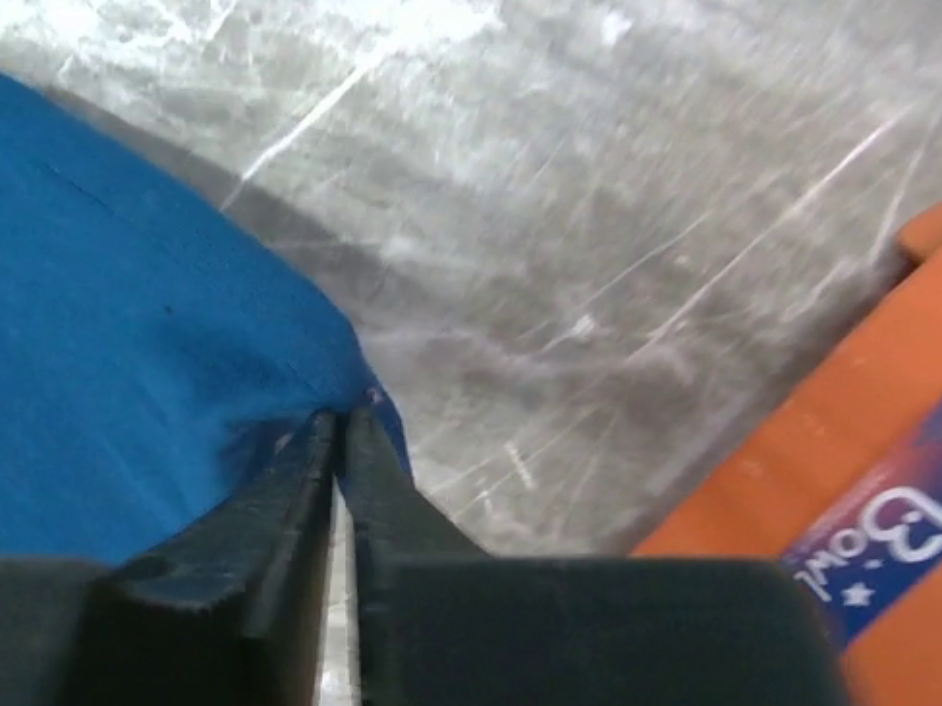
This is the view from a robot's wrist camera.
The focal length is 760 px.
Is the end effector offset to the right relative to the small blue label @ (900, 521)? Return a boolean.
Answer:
False
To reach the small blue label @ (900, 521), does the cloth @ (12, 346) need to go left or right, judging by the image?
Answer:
Right
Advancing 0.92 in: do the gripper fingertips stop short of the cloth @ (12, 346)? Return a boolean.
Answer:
True
